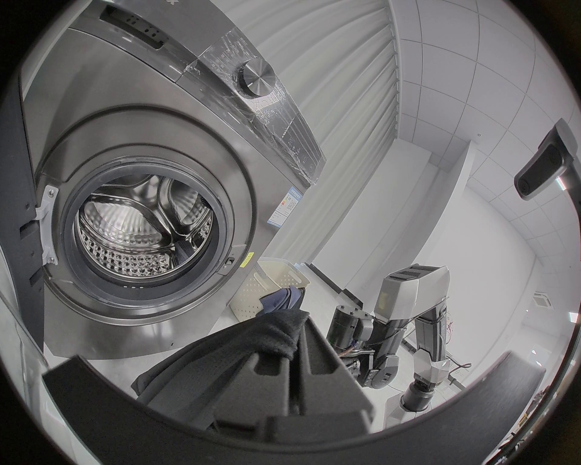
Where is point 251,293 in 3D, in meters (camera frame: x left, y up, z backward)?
(0.198, -0.315, -0.764)

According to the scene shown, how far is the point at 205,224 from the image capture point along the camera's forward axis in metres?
0.575

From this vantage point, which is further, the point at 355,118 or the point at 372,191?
the point at 372,191

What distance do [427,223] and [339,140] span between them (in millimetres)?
1971

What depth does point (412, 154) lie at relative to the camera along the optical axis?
2.072 meters

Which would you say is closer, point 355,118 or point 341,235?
point 355,118

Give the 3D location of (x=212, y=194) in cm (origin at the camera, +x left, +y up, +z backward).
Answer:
(14.1, 6.9, -26.4)

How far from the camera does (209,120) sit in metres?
0.181

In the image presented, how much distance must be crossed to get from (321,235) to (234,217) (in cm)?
202.4

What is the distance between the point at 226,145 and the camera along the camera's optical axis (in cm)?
22.7

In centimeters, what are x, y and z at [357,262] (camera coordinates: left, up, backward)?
(-107.0, -47.9, -235.6)

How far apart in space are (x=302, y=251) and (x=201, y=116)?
207.3cm

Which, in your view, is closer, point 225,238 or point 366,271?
point 225,238

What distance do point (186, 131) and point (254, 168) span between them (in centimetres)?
13.7

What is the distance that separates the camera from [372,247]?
2286mm

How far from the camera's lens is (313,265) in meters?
2.638

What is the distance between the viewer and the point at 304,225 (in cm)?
176.1

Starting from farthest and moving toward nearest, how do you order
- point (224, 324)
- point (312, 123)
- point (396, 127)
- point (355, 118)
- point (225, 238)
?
point (396, 127)
point (355, 118)
point (312, 123)
point (224, 324)
point (225, 238)

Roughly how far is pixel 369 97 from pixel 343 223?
177.6 centimetres

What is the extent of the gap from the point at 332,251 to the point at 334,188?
113.9 cm

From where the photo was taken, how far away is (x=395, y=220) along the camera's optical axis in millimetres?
2204

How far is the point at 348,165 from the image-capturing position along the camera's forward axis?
1.624 metres

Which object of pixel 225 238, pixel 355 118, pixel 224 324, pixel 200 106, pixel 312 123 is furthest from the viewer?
pixel 355 118
